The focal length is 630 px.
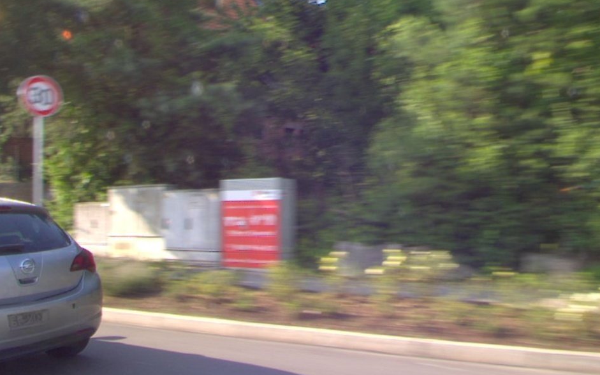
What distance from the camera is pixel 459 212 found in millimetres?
9333

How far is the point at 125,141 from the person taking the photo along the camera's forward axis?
13601mm

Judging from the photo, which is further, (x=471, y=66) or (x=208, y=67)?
(x=208, y=67)

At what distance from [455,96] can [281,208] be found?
11.6 feet

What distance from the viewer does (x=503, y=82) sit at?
8.92 meters

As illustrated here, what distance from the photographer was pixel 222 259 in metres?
11.4

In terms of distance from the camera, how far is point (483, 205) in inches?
361

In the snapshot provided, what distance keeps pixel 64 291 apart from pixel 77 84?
9004 millimetres

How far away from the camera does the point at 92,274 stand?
200 inches

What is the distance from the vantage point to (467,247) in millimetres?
9311

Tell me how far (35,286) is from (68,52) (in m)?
8.83

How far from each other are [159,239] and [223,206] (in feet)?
5.65

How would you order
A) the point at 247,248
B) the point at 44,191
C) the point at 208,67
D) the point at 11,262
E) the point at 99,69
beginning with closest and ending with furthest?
the point at 11,262
the point at 247,248
the point at 99,69
the point at 208,67
the point at 44,191

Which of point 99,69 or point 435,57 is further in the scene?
point 99,69

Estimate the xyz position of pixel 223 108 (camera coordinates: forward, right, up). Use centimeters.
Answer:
(1190, -142, 142)

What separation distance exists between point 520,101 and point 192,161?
7217 mm

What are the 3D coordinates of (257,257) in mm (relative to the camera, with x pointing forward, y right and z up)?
(10955, -713, -1180)

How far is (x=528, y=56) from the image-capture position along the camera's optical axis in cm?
893

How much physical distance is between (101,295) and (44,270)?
0.56 metres

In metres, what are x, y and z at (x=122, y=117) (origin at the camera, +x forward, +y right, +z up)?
(14.42, -3.99, 1.52)

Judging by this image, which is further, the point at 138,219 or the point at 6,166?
the point at 6,166

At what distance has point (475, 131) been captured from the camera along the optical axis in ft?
29.6

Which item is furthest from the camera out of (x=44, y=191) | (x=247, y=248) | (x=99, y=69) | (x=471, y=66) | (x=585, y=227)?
(x=44, y=191)
